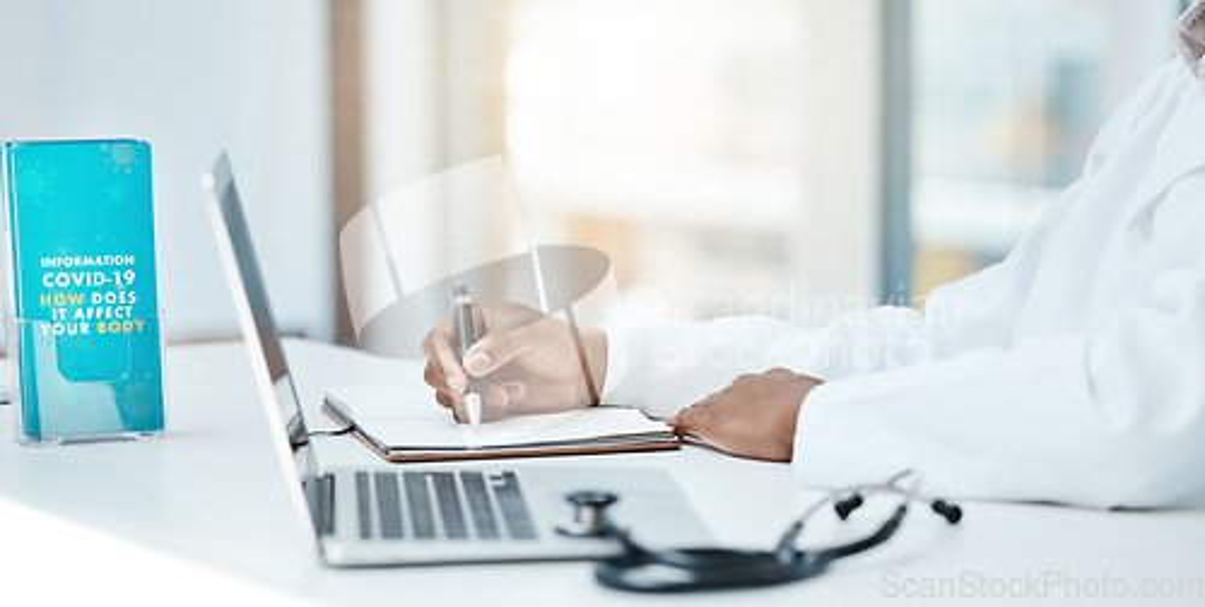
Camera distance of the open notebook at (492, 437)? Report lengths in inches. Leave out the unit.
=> 62.8
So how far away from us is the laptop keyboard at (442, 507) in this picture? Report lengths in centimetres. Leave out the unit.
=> 134.6
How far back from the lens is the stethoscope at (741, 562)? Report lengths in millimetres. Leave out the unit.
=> 1200
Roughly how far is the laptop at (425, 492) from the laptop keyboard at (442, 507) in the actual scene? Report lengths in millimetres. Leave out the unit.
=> 44
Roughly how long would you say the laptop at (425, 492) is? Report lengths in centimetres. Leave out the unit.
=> 36.6
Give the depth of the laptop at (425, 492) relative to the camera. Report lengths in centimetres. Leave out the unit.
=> 138.7
